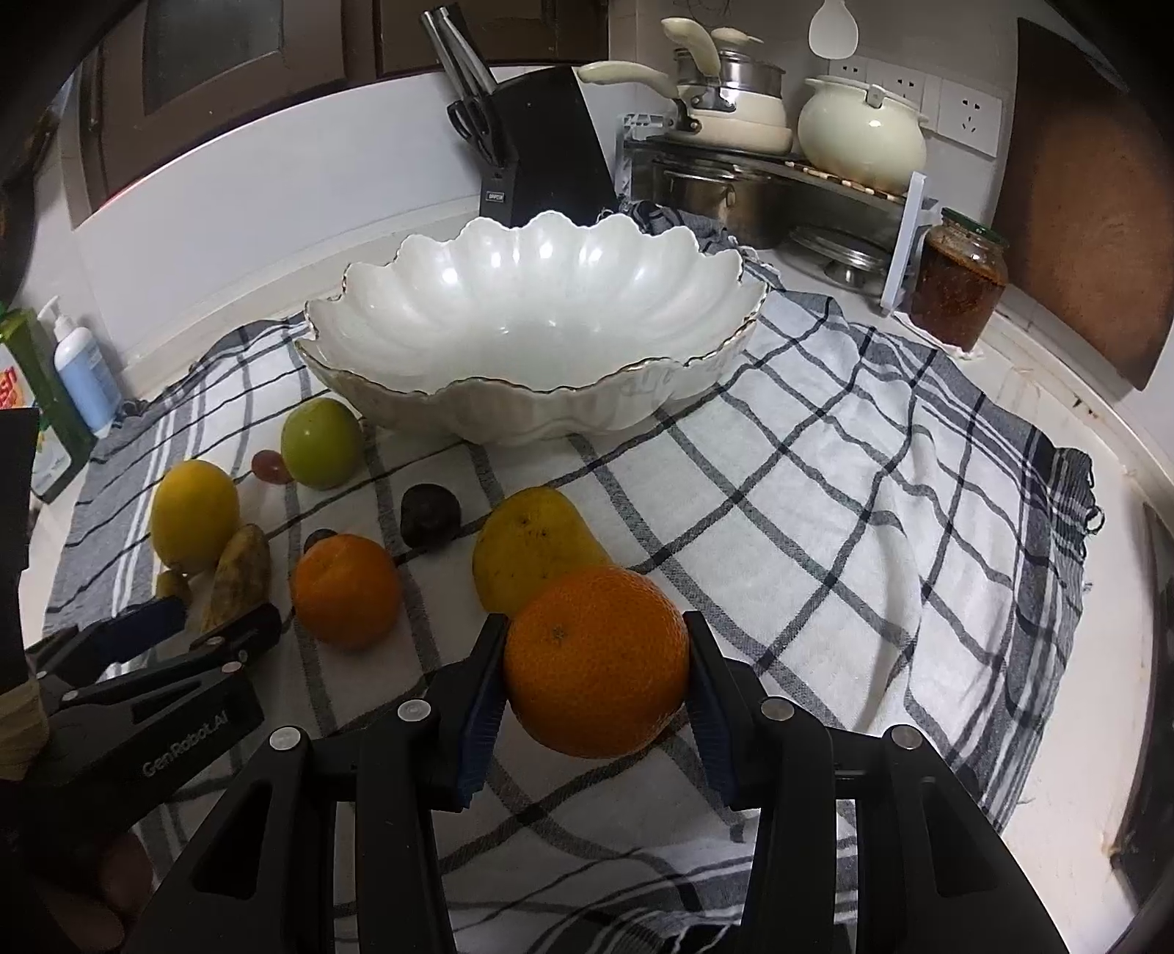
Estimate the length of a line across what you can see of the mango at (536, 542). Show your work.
Actual size ≈ 4.6 cm
Edges: (473, 577), (582, 518)
Size in pixels = √((582 - 473)² + (577 - 518)²) = 124 px
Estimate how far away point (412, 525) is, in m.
0.182
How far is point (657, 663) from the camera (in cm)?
9.1
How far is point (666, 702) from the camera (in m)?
0.090
